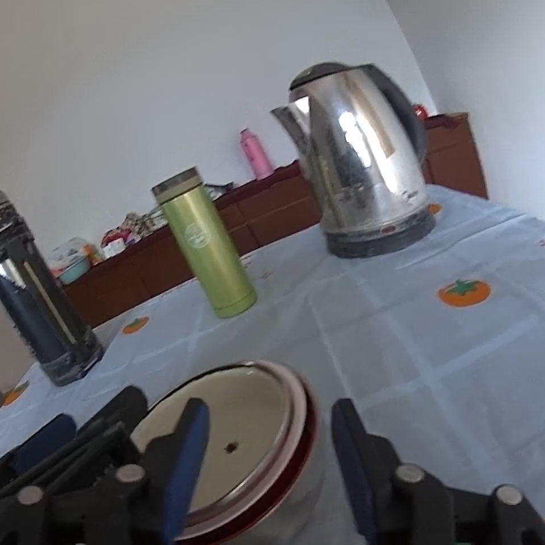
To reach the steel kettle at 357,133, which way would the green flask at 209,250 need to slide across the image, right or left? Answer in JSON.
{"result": "right"}
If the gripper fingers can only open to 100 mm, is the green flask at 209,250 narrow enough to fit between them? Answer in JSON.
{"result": true}
